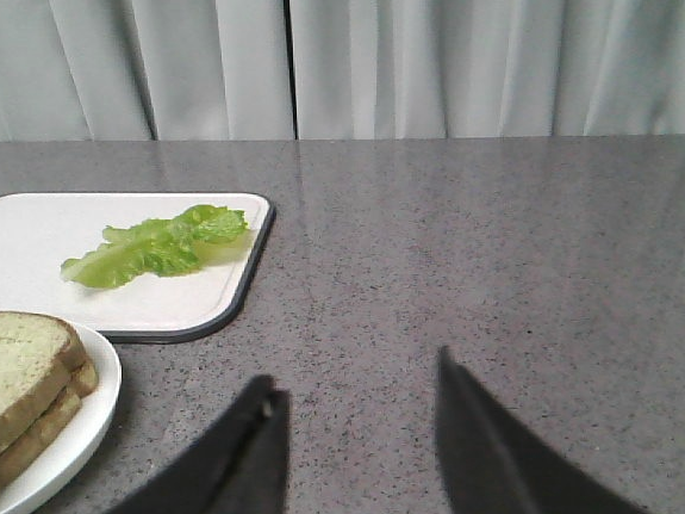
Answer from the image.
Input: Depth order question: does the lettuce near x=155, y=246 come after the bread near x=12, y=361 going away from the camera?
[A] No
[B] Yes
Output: [B] Yes
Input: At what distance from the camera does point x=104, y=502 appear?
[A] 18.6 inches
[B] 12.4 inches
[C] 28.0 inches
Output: [B] 12.4 inches
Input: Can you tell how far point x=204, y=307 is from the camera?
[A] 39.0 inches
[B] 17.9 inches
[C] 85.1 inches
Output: [B] 17.9 inches
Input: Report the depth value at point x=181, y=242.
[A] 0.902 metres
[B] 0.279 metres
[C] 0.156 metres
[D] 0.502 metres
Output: [D] 0.502 metres
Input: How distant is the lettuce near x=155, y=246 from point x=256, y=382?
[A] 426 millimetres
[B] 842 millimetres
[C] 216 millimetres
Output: [A] 426 millimetres
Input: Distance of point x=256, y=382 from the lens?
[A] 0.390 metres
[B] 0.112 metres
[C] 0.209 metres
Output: [B] 0.112 metres
